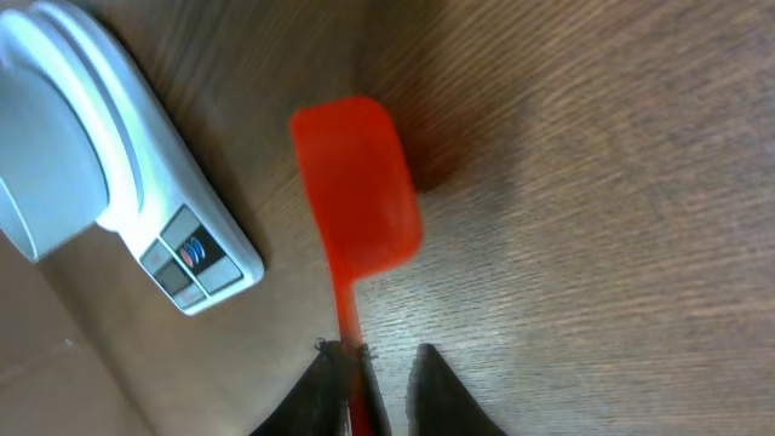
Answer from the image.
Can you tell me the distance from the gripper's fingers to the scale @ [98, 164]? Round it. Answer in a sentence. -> Distance is 23cm.
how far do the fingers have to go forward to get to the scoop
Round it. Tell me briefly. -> Looks like 3cm.
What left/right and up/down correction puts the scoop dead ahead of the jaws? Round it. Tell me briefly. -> Needs 1cm left and 4cm up to point at the scoop.
